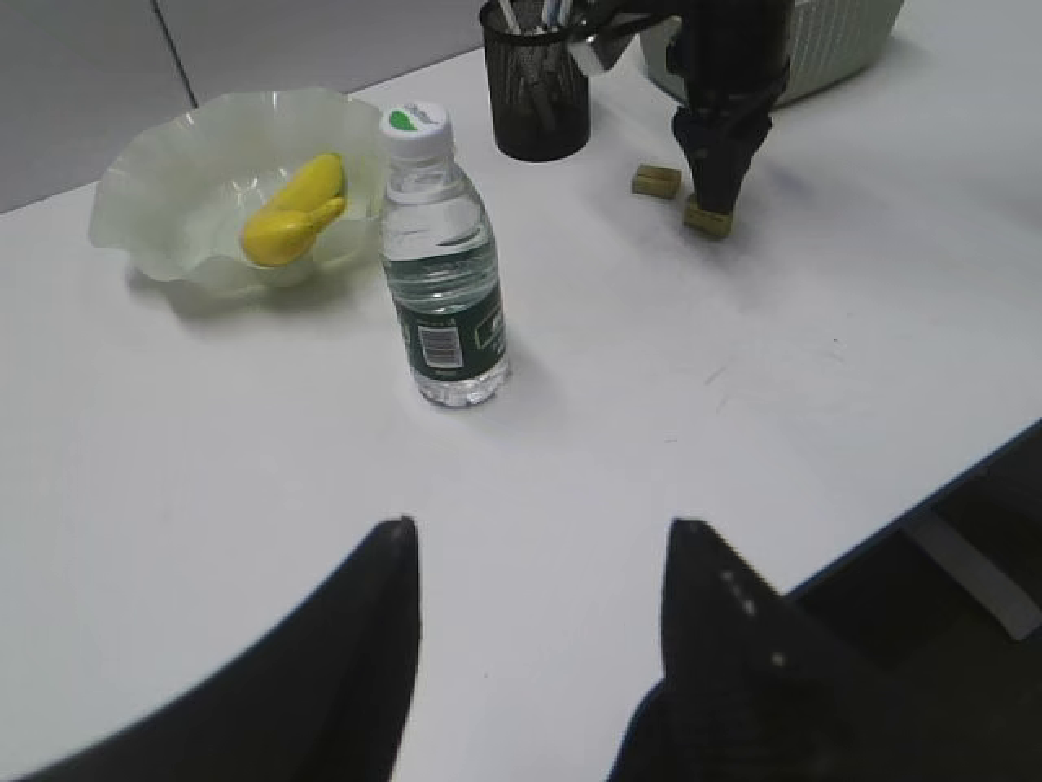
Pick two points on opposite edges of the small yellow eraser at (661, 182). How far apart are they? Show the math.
Physical span ≈ 3.2 cm
Opposite edges: (634, 177), (677, 185)
Span in pixels = √((677 - 634)² + (185 - 177)²) = 44 px
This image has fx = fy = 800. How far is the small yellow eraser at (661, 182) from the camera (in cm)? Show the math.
Depth = focal length · physical span / span in pixels = 800 · 3.2 / 44 = 58.2 cm
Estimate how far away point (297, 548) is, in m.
0.410
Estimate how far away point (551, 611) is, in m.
0.376
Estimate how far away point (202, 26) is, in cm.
63.0
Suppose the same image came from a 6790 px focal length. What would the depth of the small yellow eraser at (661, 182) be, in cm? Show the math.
Depth = focal length · physical span / span in pixels = 6790 · 3.2 / 44 = 493.8 cm
